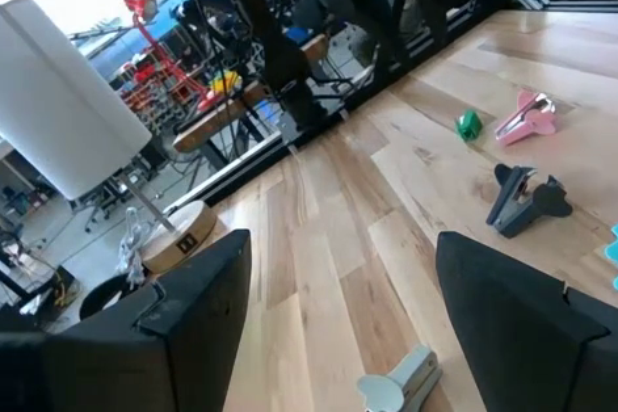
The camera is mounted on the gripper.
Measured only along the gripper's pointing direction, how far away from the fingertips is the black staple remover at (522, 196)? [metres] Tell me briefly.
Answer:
0.207 meters or so.
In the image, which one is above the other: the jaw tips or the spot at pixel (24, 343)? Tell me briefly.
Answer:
In the image, the jaw tips are above the spot at pixel (24, 343).
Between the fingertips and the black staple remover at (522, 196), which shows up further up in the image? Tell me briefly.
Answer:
The black staple remover at (522, 196) is further up in the image.
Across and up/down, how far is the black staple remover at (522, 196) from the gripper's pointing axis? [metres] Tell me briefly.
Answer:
The gripper should go 0.153 meters right and 0.064 meters down.
